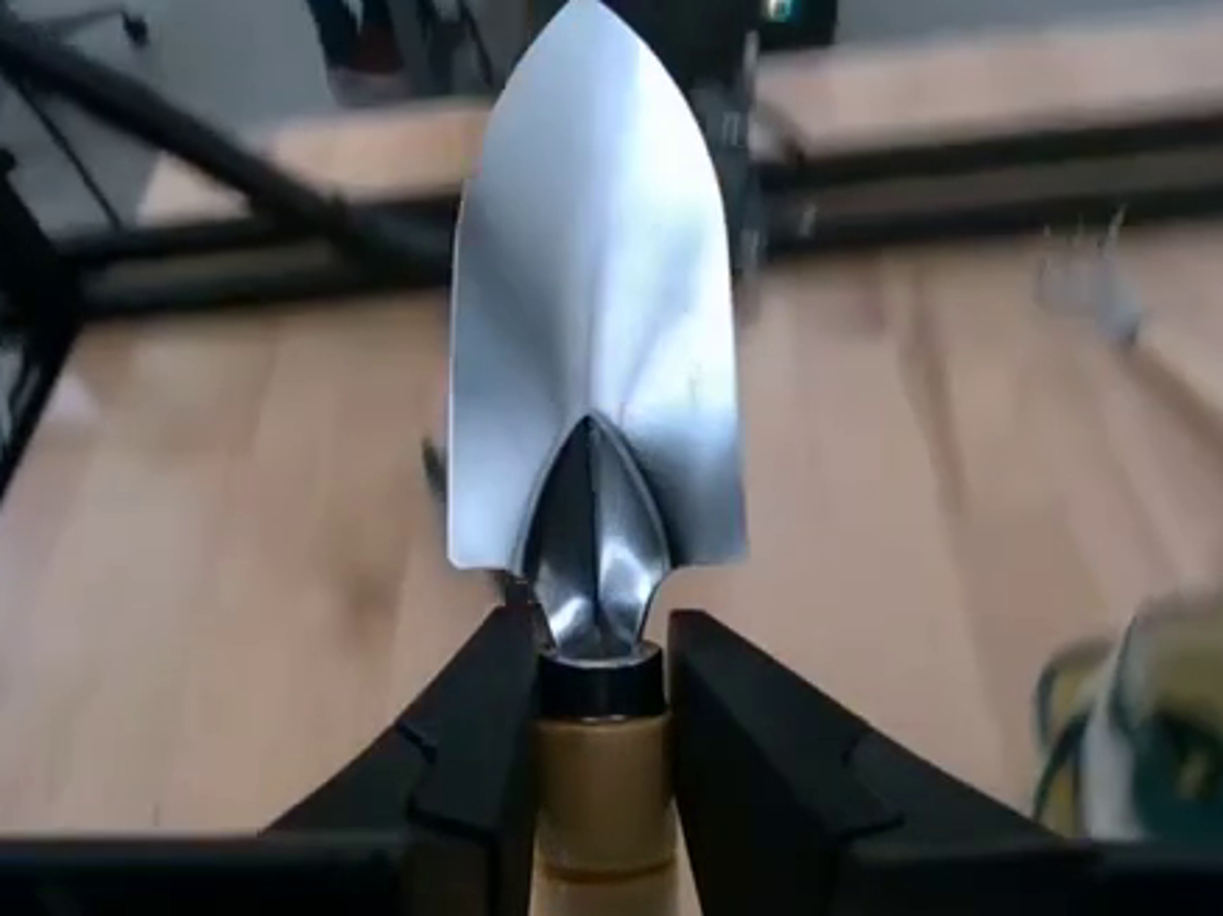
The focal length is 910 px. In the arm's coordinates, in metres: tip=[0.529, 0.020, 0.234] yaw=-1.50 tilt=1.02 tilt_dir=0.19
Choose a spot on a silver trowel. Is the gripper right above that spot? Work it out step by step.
Silver trowel: pixel (593, 308)
Spot straight below the gripper: (612, 655)
Gap right in the image ≈ 0.002 m
Gap up in the image ≈ 0.029 m
Image right, in the arm's axes = (cos(yaw), sin(yaw)) = (cos(-1.50), sin(-1.50)) = (0.071, -0.997)
Image up, in the arm's axes = (-sin(yaw), cos(yaw)) = (0.997, 0.071)
Move = gap right * image right + gap up * image up = 0.002 * (0.071, -0.997) + 0.029 * (0.997, 0.071) = (0.029, 0.000) m
New position = tip + move = (0.529, 0.020) + (0.029, 0.000) = (0.558, 0.020) m
Distance to move = sqrt(0.029^2 + 0.000^2) = 0.029 m
Lined up (within 0.02 m)? 0.029 >= 0.02, so no
